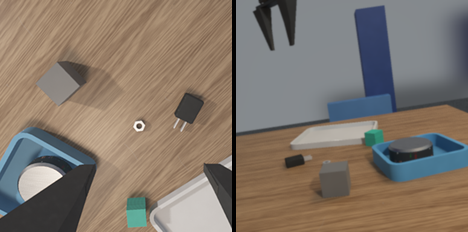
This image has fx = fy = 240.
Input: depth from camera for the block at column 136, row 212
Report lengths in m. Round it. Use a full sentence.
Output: The range from the camera to the block at column 136, row 212 is 0.39 m.
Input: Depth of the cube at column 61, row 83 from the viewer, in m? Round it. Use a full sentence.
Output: Seen from the camera, the cube at column 61, row 83 lies at a depth of 0.34 m.
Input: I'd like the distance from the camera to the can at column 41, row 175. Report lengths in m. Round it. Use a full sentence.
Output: The range from the camera to the can at column 41, row 175 is 0.38 m.
